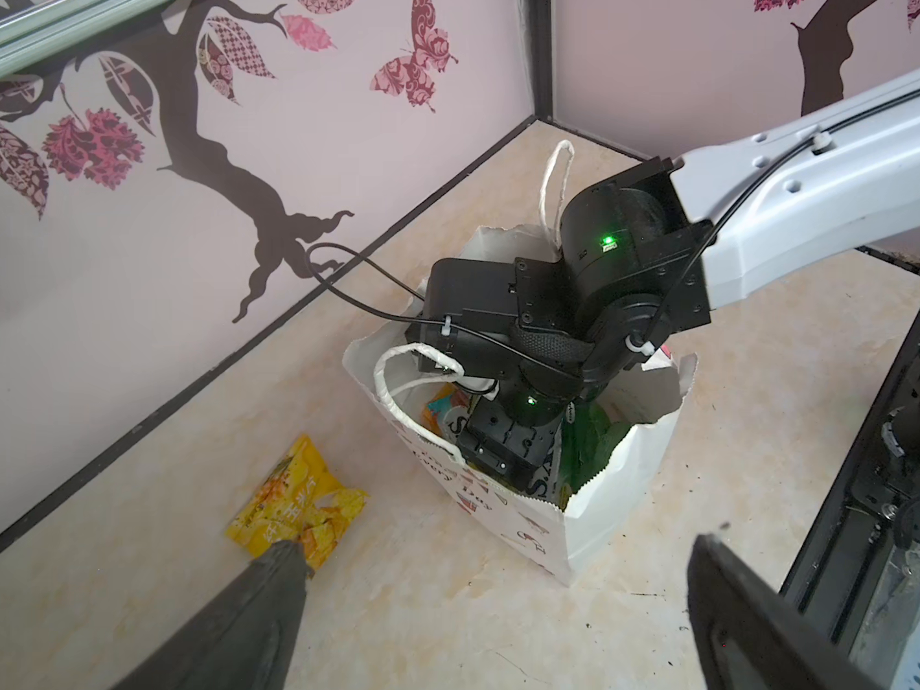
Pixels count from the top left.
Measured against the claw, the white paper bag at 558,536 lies right.
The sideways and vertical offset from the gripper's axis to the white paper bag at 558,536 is 4.6 cm right and 15.4 cm down.
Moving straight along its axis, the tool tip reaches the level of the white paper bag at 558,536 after 12.8 cm.
